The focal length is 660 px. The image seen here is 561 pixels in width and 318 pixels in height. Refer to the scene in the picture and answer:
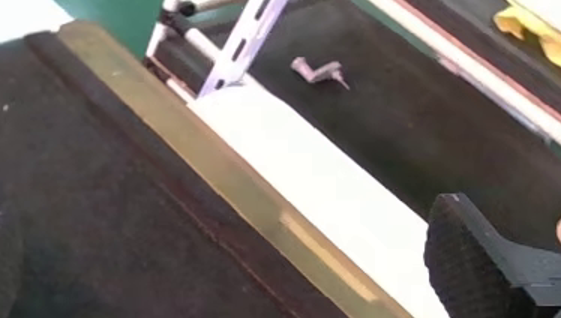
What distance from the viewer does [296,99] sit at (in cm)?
126.3

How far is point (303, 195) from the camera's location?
20.74 inches

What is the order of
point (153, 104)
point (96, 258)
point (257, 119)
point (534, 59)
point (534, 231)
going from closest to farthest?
point (96, 258), point (153, 104), point (257, 119), point (534, 59), point (534, 231)

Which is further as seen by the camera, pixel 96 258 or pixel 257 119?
pixel 257 119

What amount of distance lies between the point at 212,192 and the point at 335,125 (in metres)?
0.88

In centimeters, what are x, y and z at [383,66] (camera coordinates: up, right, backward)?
(20.2, 21.9, -149.7)

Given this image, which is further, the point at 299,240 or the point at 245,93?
the point at 245,93

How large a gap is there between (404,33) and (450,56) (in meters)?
0.75

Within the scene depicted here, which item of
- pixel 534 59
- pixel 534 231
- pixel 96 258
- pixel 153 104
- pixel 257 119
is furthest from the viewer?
pixel 534 231

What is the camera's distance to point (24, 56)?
438 millimetres

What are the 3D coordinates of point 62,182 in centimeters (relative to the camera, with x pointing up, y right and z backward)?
(-1.4, -13.1, -37.7)

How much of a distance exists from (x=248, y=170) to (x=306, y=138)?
14.7cm

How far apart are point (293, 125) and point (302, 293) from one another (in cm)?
22.0

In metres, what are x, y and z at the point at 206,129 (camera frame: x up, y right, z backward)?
(0.020, -0.053, -0.451)

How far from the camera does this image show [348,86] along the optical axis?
138.1 centimetres

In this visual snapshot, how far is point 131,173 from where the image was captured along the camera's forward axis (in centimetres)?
40.5

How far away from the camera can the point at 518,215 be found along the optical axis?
1.38 meters

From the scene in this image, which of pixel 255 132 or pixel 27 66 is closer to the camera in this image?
pixel 27 66

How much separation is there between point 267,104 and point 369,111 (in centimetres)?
79.3

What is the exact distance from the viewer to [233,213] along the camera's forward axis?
409 mm

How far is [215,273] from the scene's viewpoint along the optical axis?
0.38 metres

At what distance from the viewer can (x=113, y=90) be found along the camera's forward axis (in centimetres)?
44.2

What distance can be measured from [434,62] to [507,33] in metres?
0.71
